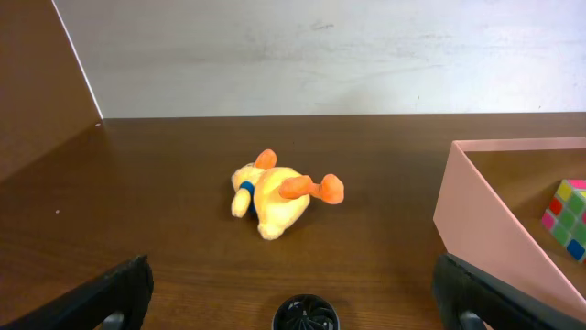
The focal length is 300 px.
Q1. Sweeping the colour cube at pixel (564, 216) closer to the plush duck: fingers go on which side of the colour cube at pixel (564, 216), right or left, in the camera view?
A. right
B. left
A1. A. right

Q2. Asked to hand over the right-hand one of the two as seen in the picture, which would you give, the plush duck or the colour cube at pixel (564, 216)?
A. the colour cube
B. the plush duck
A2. A. the colour cube

